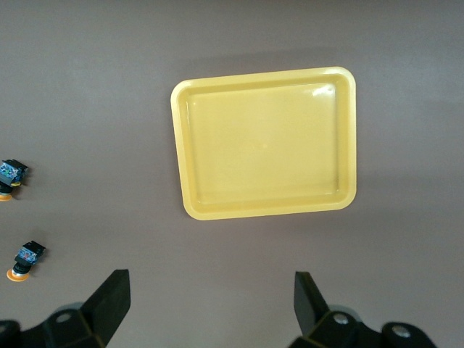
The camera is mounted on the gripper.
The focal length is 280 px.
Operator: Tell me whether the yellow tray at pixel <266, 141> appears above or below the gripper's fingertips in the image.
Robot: Above.
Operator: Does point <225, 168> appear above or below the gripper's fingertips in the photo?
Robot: Above.
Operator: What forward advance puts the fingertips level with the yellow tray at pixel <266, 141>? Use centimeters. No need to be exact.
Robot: 39 cm.
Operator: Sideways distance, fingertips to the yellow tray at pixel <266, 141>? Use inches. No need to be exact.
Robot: 3 in right.
